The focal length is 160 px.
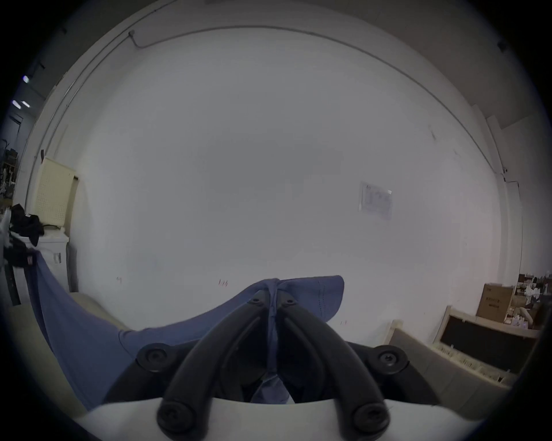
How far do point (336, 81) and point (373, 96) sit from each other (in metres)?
0.297

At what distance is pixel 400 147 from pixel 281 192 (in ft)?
2.850

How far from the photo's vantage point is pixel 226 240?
670 mm

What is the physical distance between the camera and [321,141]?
74.9cm

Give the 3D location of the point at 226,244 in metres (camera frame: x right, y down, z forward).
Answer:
(-0.212, 0.101, 0.668)

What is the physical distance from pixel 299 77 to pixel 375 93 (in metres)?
0.602

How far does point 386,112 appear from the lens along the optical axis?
81.7 cm

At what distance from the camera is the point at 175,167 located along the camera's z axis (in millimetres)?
688

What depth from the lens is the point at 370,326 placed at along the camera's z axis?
0.666 meters

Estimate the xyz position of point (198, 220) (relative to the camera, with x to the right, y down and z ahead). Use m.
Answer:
(-0.343, 0.000, 0.670)

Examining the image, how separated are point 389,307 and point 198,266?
1011 millimetres

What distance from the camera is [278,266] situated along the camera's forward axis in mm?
674

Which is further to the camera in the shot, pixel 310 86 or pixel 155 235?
pixel 310 86

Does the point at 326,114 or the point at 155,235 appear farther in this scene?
the point at 326,114

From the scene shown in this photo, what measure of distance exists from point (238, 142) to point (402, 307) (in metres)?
1.284

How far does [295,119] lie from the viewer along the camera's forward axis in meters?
0.752

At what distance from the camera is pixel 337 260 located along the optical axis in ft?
2.280

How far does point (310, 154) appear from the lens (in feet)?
2.418

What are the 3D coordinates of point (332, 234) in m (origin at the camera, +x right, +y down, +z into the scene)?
(0.252, 0.059, 0.706)

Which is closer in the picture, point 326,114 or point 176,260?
point 176,260

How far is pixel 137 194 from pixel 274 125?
0.813m
